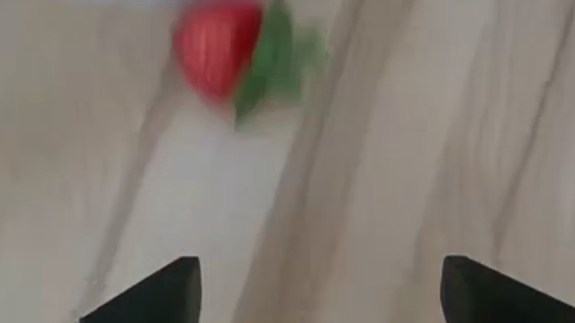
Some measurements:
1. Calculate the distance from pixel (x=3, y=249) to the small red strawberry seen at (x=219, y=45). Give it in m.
0.094 metres
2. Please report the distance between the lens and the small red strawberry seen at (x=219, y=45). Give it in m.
0.150 metres
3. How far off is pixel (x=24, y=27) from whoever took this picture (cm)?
16.9 centimetres
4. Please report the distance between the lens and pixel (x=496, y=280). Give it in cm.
9.0 centimetres
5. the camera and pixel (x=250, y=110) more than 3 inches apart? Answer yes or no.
yes
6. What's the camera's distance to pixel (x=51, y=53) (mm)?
168 millimetres
